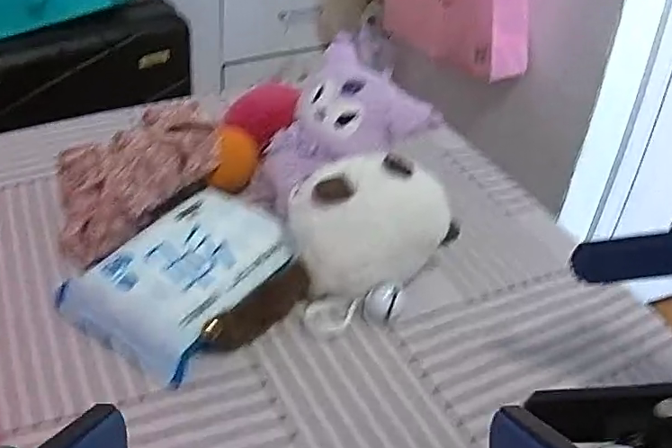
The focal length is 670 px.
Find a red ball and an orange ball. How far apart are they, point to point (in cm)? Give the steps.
Red ball: pixel (260, 112), depth ≈ 44.6 cm
Orange ball: pixel (240, 152), depth ≈ 40.9 cm
Offset across the image ≈ 3.5 cm
Depth offset = 44.6 - 40.9 = 3.7 cm
Total distance = sqrt(offset across the image^2 + depth offset^2) = sqrt(3.5^2 + 3.7^2) = 5.1 cm
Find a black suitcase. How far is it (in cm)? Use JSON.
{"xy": [129, 55], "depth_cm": 97.5}
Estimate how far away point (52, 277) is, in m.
0.354
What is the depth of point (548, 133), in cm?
102.4
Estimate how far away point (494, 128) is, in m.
1.144
